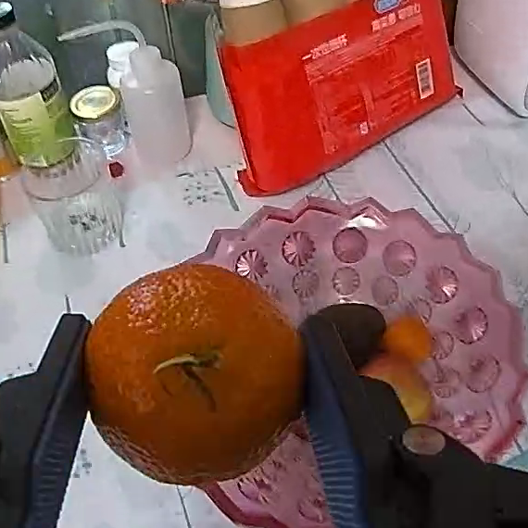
Q1. Set the gripper width for the large rough-skinned deep-orange mandarin at [192, 355]: how wide is it? Report lengths in inches. Digits only.
A1. 1.6

